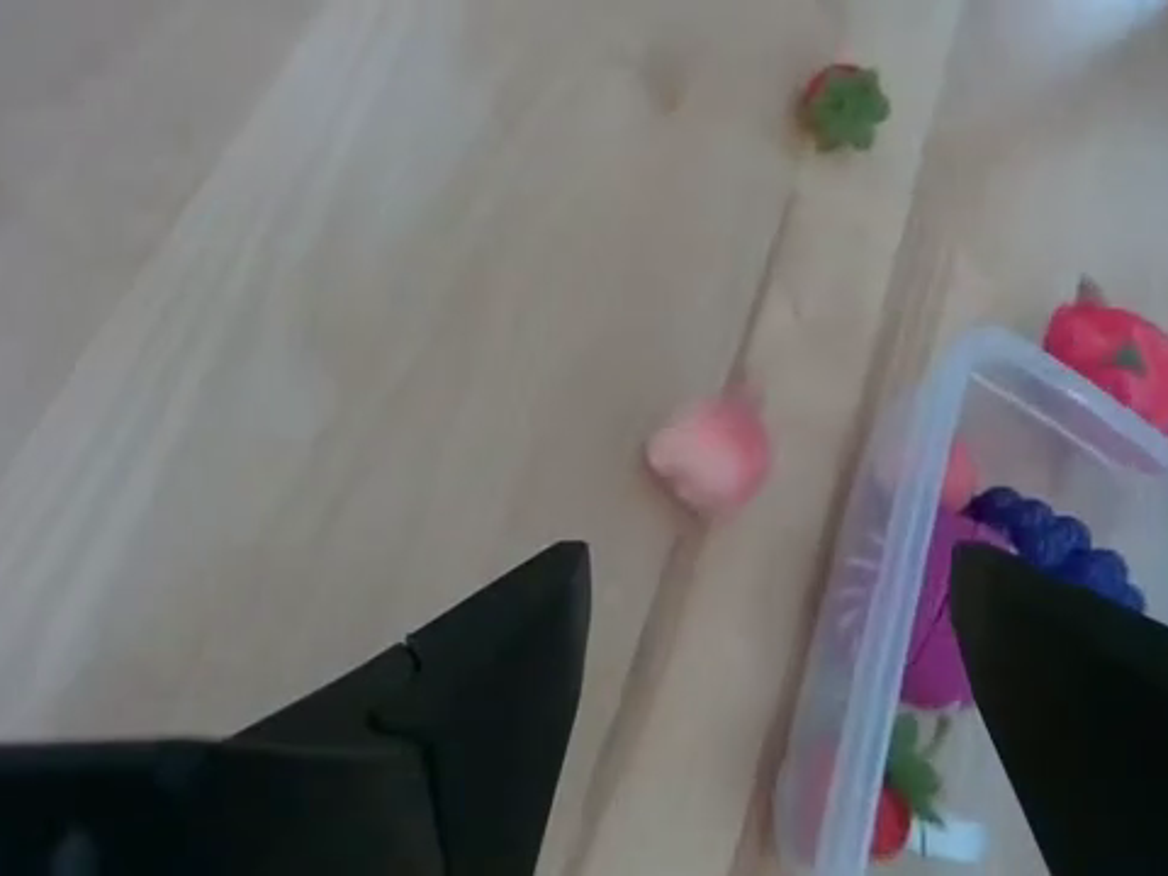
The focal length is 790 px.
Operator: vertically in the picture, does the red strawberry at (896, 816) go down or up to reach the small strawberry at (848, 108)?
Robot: Up.
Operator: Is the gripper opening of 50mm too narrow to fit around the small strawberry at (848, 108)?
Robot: No.
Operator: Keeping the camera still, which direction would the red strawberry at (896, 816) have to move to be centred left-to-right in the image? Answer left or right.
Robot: Left.
